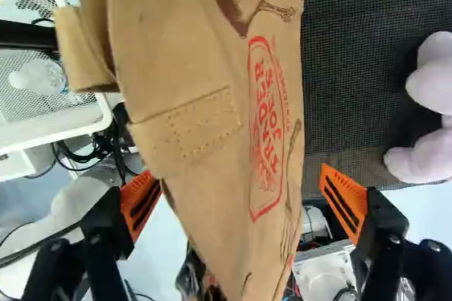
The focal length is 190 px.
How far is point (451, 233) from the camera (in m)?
1.313
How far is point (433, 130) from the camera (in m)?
0.391
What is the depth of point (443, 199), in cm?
122.1
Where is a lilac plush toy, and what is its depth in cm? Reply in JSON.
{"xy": [450, 83], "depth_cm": 25.9}
